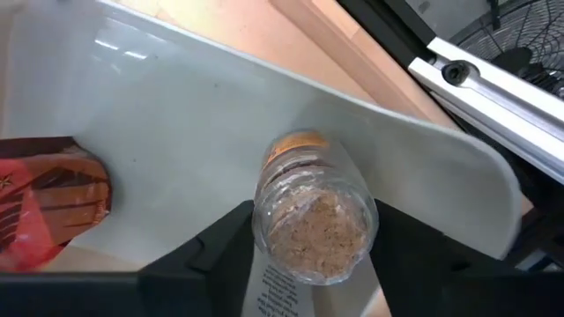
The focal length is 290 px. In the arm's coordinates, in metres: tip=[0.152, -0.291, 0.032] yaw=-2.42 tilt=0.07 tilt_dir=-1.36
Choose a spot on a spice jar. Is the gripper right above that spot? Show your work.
Spice jar: pixel (314, 219)
Where the gripper would land: (310, 210)
Gap right in the picture ≈ -0.002 m
Gap up in the picture ≈ 0.010 m (measured parallel to the ground, though from here the point appears below the landing spot)
Picture right, in the arm's axes = (cos(yaw), sin(yaw)) = (cos(-2.42), sin(-2.42)) = (-0.751, -0.661)
Picture up, in the arm's axes = (-sin(yaw), cos(yaw)) = (0.661, -0.751)
Move = gap right × picture right + gap up × picture up = -0.002 × (-0.751, -0.661) + 0.010 × (0.661, -0.751) = (0.008, -0.006) m
New position = tip + move = (0.152, -0.291) + (0.008, -0.006) = (0.160, -0.297) m
Distance to move = √(0.008² + (-0.006)²) = 0.010 m
Lined up (within 0.02 m)? 0.010 < 0.02, so yes
